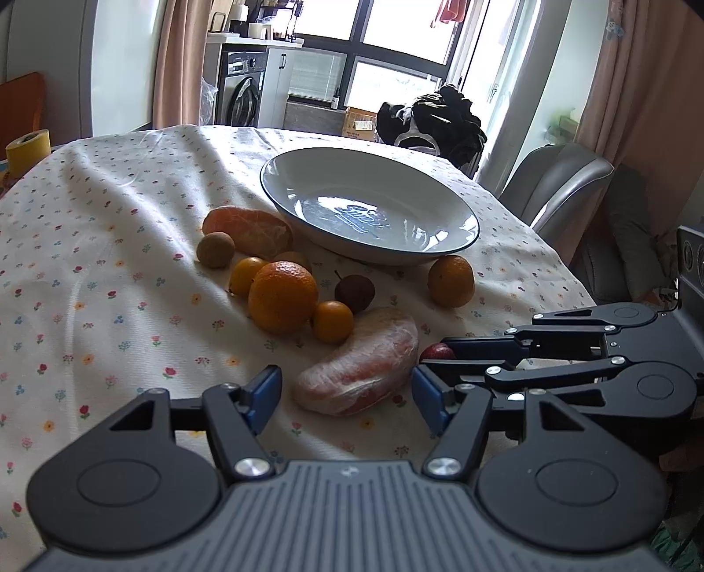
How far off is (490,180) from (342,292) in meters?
1.302

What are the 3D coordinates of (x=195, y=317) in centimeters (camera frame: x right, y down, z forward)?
(-9.2, 1.4, 18.2)

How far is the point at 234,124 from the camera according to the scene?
1.589 m

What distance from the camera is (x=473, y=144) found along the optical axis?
1.105 meters

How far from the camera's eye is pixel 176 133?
1.385 feet

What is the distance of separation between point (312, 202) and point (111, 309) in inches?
8.05

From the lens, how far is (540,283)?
1.028ft

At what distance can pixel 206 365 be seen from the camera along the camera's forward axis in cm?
16.3

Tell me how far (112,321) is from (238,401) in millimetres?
124

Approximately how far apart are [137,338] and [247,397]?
0.104 m

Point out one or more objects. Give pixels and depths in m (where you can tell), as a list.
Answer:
- grey chair (558, 185)
- mandarin (450, 282): 0.226 m
- brown round fruit (215, 250): 0.211 m
- white plate (472, 229): 0.280 m
- dark red fruit (353, 293): 0.208 m

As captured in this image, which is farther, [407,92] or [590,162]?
[407,92]

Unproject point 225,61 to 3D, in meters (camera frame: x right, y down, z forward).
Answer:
(-0.599, -1.133, 1.220)

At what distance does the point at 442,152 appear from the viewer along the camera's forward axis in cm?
114.7

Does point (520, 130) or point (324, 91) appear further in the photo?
point (324, 91)

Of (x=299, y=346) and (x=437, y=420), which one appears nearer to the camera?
(x=437, y=420)

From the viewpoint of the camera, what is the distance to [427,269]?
26.9 cm

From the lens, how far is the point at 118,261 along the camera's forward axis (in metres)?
0.199
